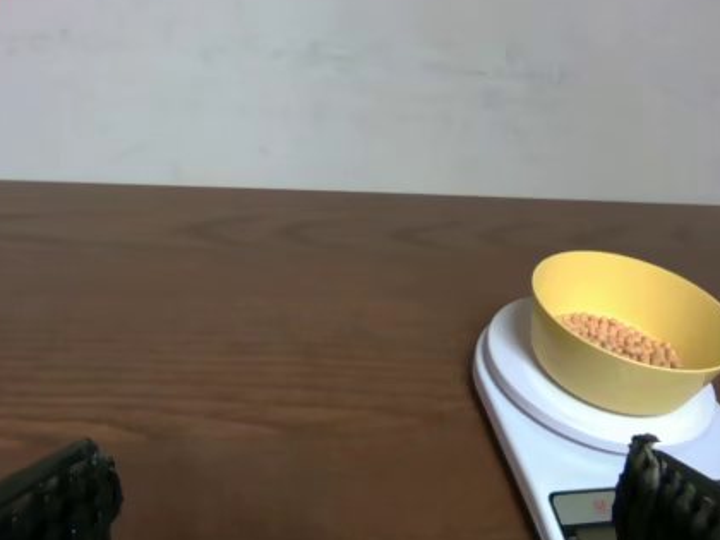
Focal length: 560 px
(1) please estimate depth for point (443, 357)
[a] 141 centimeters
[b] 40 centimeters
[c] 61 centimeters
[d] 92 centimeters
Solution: [b]
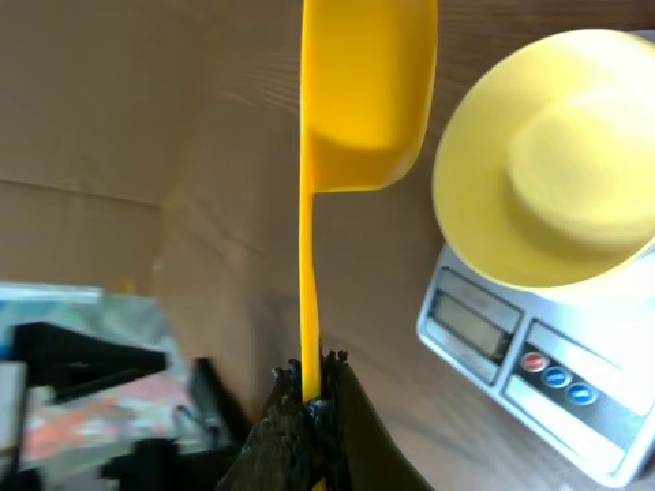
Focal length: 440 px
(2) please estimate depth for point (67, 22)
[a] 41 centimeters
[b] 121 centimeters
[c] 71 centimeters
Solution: [c]
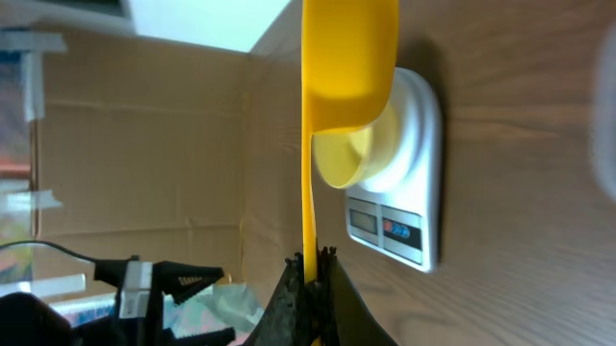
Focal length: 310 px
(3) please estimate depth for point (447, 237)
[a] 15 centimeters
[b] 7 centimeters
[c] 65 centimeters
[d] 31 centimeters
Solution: [d]
